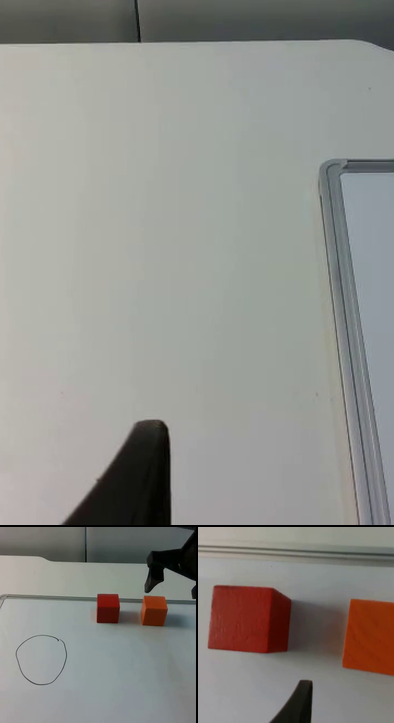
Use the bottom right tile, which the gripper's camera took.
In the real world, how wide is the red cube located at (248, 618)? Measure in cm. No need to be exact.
7 centimetres

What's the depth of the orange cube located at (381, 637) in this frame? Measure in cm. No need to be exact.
17 centimetres

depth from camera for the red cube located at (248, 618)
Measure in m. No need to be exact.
0.19 metres

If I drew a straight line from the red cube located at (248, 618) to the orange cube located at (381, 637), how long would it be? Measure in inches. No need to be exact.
4 inches

